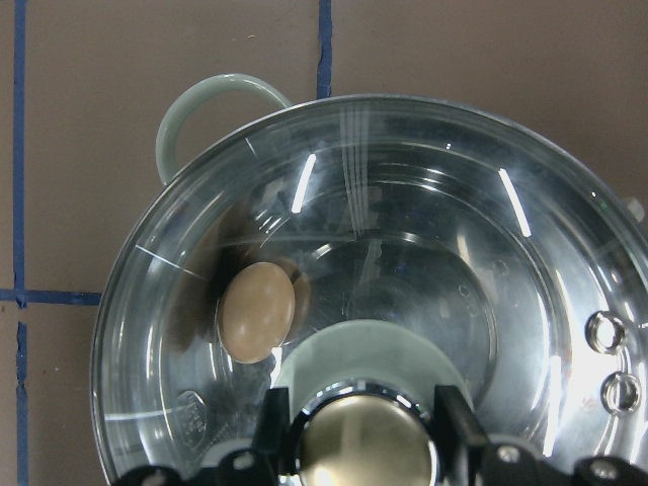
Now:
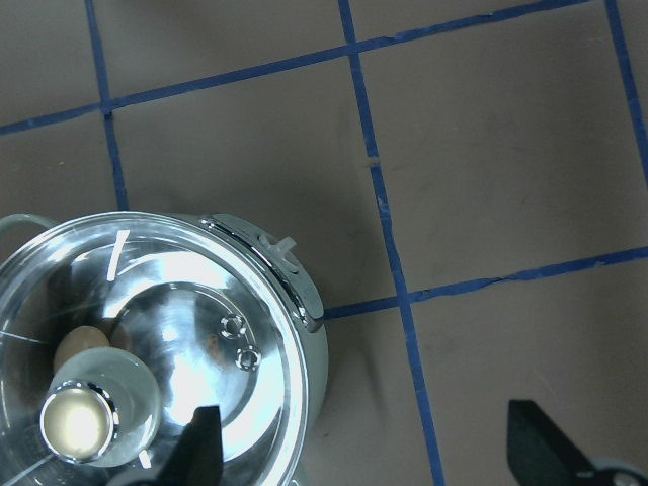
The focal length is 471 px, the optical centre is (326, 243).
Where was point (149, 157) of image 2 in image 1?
[373, 48]
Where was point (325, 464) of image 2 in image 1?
out of view
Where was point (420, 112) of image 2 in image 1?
out of view
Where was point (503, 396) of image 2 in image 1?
out of view
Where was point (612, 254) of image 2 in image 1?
out of view
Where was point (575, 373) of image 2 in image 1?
out of view
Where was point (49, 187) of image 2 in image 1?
[228, 66]
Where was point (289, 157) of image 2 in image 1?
[579, 84]
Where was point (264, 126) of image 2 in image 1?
[552, 32]
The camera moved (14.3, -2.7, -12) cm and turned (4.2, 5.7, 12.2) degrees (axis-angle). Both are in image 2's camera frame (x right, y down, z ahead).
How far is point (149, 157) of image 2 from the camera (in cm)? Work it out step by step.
In image 1: (373, 48)
Lens distortion: small
Corrected for the turn = (373, 48) rotated by (-4.2, -5.7, -12.2) degrees = (288, 87)
Disparity in x = 288 - 149 = 139 px
Pixels from centre = 288 - 326 = -38 px
Depth = (focal length * move right - pixels from centre * move ahead) / disparity = (471 * 14.3 - (-38) * (-12)) / 139 = (6735.3 - 456) / 139 = 6279.3 / 139 = 45.2 cm
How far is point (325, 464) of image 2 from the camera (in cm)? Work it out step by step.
In image 1: out of view, so can't triangulate
Depth by eye ≈ 43.0 cm
